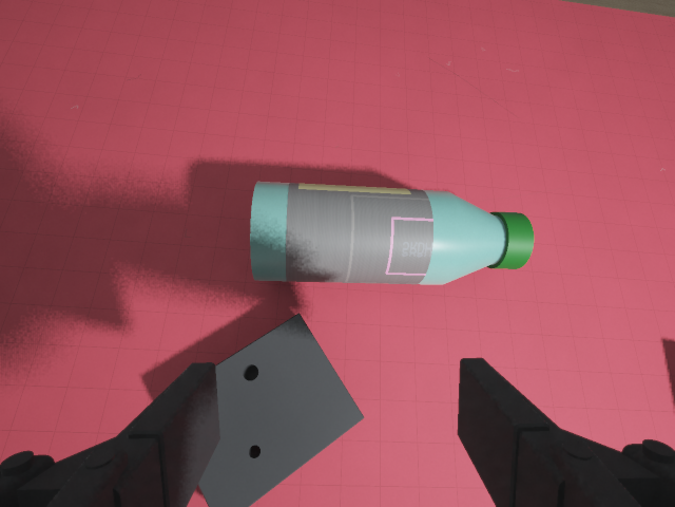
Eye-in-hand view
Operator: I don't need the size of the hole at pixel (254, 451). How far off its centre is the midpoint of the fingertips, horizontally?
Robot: 3.8 cm
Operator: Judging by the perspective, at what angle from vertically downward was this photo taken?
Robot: 20°
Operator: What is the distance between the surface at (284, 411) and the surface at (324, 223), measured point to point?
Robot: 8.4 cm
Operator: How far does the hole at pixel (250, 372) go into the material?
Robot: 1.3 cm
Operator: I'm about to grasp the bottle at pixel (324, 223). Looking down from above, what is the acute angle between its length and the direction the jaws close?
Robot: 1°
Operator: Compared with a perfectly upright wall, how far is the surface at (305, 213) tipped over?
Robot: 88°
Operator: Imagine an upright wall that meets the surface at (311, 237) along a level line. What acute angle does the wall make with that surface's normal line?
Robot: 27°
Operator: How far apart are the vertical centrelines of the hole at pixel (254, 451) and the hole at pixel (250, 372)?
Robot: 3.2 cm
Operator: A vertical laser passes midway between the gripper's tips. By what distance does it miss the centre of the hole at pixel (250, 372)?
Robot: 3.5 cm
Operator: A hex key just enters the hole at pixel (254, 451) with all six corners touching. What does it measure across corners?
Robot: 0.5 cm
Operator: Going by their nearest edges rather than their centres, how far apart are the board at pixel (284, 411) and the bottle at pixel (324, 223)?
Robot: 1.5 cm
